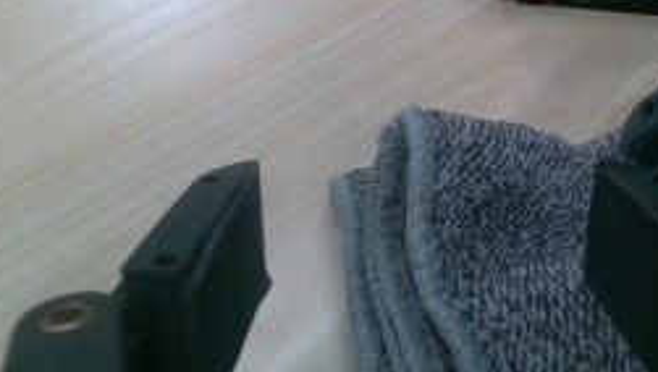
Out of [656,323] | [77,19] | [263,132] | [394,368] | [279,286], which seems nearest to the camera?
[656,323]

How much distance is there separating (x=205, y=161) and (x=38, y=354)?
0.122 meters

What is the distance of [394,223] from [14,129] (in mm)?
126

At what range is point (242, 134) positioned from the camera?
0.617 feet

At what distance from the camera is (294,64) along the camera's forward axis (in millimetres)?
204

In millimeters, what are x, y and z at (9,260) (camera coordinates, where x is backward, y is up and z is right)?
(-165, -21, -89)

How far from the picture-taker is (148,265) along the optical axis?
7.3cm

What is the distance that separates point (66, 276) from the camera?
0.535 feet

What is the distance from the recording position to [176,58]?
20.5 centimetres

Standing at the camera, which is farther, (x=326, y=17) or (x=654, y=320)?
(x=326, y=17)

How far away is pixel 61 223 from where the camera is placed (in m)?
0.171

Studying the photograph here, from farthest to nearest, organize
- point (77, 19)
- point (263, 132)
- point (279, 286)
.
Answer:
1. point (77, 19)
2. point (263, 132)
3. point (279, 286)

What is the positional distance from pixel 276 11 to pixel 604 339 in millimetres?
161

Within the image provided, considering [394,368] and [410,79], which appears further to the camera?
[410,79]

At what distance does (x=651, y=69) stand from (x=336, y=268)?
0.476ft

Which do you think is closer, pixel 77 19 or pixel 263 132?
pixel 263 132

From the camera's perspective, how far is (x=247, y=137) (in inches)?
7.39

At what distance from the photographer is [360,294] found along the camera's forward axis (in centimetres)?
15.5

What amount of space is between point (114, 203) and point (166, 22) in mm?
77

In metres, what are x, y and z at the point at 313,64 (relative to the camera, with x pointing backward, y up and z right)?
(-0.204, 0.044, -0.005)

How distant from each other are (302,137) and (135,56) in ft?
0.226

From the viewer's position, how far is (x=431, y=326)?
13.1 cm

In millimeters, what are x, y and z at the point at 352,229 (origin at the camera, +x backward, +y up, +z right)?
(-165, -12, 7)
